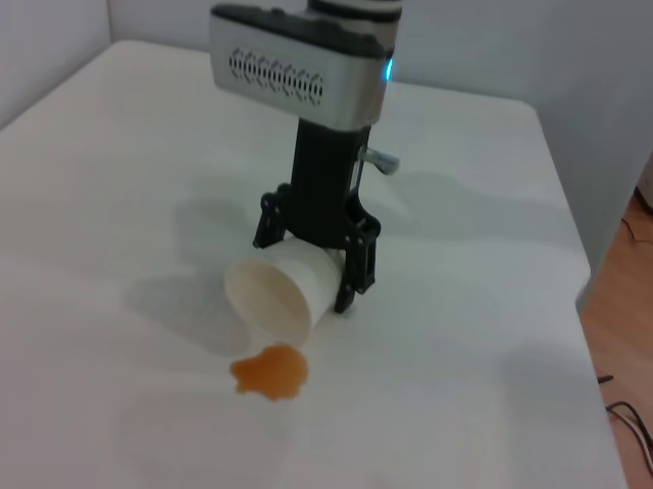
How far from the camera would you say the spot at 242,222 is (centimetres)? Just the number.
56.6
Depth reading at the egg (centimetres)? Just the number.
Egg not found
